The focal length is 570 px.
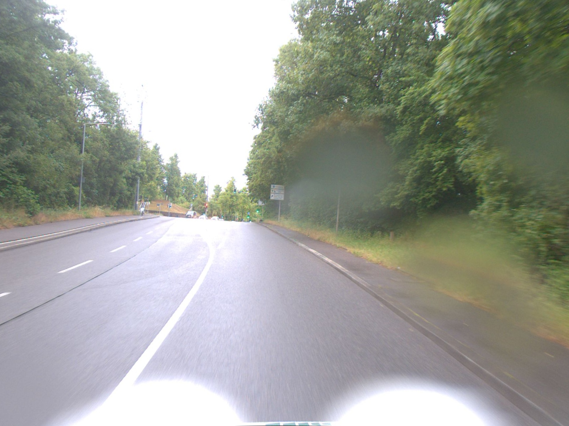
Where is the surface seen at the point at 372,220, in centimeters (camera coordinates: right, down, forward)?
(421, 35, 2755)

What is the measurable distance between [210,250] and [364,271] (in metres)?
8.00

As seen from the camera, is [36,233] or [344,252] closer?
[344,252]

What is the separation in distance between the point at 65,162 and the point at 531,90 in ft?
135

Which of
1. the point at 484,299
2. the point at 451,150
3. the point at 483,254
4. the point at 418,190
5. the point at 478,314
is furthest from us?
the point at 418,190

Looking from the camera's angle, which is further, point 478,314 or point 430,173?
point 430,173

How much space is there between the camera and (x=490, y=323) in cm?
743

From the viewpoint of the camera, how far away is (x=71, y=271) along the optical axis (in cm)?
1337

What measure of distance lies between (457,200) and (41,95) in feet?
97.2

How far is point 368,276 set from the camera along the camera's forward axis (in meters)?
12.7

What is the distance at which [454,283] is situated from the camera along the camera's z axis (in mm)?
10635

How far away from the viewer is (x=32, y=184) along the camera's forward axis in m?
36.4

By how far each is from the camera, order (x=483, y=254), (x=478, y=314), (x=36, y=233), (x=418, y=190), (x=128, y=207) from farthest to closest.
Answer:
(x=128, y=207)
(x=36, y=233)
(x=418, y=190)
(x=483, y=254)
(x=478, y=314)

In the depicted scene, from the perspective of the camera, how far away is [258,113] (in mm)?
29626

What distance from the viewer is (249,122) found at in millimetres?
29775

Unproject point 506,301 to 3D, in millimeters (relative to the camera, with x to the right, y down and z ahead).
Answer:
(3330, 1275, 8659)

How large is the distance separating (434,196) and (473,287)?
503 inches

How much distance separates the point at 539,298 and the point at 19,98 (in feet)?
97.4

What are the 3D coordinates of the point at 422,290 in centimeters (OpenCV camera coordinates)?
(249, 134, 1039)

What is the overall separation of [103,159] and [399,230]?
40177 mm

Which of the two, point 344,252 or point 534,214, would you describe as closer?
point 534,214

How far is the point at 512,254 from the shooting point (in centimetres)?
1100

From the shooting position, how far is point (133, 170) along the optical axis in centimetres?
7746
